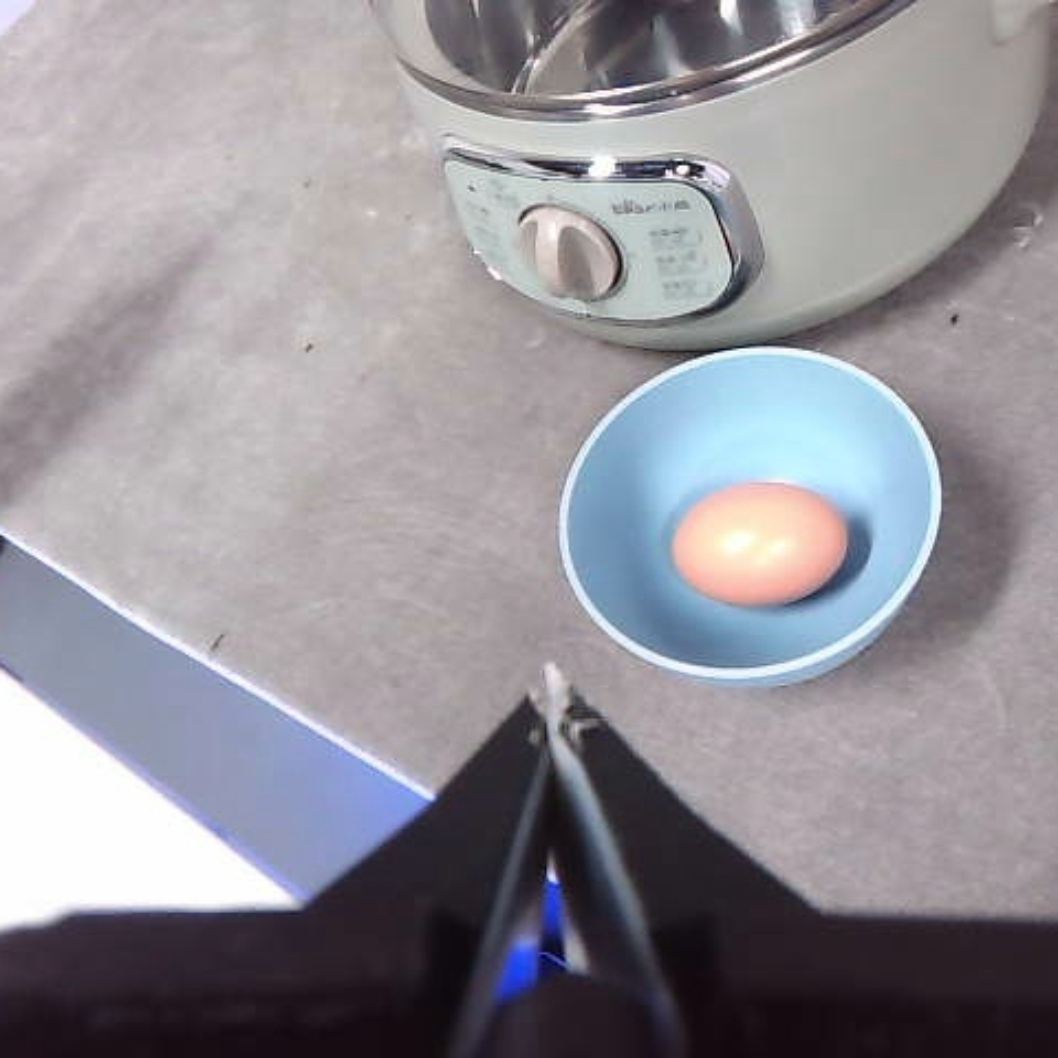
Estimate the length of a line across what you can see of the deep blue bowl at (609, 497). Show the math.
Actual size ≈ 12.0 cm
Edges: (583, 447), (919, 581)
Size in the image = √((919 - 583)² + (581 - 447)²) = 362 px
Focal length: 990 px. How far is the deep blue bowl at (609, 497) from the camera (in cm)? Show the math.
Distance = focal length × actual size / size in the image = 990 × 12.0 / 362 = 32.8 cm
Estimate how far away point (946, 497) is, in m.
0.36
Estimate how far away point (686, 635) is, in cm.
33.9
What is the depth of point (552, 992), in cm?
6.6
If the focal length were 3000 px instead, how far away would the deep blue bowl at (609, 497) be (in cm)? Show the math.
Distance = focal length × actual size / size in the image = 3000 × 12.0 / 362 = 99.4 cm
